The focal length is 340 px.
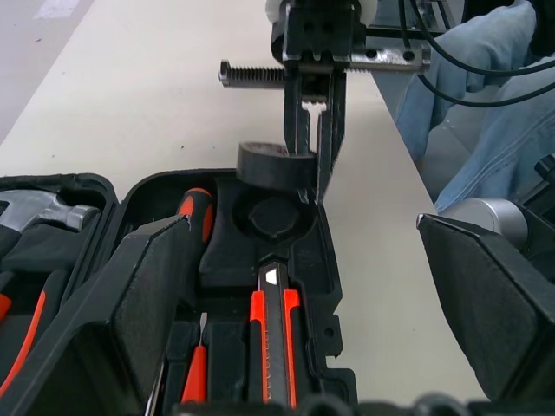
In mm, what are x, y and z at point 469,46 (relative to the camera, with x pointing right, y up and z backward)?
(498, 422, -878)

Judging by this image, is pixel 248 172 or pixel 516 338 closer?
pixel 516 338

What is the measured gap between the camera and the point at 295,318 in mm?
186

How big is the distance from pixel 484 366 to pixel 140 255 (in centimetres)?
7.6

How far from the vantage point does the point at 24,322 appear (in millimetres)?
191

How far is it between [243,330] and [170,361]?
0.04 meters

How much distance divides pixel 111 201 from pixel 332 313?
0.546ft

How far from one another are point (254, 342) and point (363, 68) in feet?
0.50

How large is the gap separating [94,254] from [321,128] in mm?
155

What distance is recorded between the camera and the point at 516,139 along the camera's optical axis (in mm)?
696

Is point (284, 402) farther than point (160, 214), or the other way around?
point (160, 214)

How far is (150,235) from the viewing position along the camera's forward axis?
3.09 inches

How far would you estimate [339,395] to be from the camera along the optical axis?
6.32 inches

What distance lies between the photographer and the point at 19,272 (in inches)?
8.31

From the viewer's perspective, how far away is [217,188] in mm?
247

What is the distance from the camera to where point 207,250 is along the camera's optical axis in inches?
8.39

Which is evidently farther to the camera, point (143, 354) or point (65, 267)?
point (65, 267)

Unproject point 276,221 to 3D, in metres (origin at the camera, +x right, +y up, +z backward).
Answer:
(-0.001, -0.008, -0.234)

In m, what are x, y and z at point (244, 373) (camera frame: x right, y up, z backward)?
(-0.017, -0.082, -0.171)

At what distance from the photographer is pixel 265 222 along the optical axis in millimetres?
233

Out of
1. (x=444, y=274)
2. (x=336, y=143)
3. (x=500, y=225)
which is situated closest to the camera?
(x=444, y=274)

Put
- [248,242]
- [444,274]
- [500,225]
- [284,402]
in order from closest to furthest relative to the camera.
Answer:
[444,274] < [284,402] < [248,242] < [500,225]
